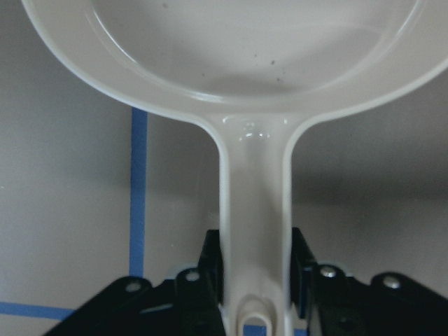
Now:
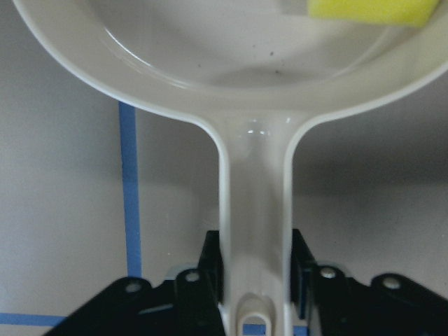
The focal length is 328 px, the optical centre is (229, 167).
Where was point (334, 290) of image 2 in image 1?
on the gripper
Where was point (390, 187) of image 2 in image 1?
[392, 199]
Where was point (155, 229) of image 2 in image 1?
[162, 228]
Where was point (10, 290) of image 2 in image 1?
[15, 282]
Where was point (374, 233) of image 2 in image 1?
[376, 244]
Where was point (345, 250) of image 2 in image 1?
[346, 260]
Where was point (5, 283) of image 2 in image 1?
[11, 275]
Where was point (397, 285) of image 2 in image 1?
on the gripper
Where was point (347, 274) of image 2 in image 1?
on the gripper
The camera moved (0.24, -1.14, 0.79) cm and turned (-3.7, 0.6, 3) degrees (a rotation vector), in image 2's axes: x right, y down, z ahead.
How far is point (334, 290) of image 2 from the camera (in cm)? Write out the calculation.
Same point in image 1: it moves with the camera, so can't triangulate
Depth ≈ 9.7 cm
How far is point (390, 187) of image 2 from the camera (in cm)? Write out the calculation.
Same point in image 1: (392, 199)
Lens distortion: small
Corrected for the turn = (392, 199) rotated by (3.7, -0.6, -3) degrees = (388, 169)
Disparity in y = 169 - 187 = -18 px
Pixels from centre = 169 - 167 = 2 px
Depth = (focal length * move down - pixels from centre * move ahead) / disparity = (328 * (-1.14) - 2 * 0.79) / (-18) = (-373.92 - 1.58) / (-18) = -375.5 / (-18) = 20.9 cm
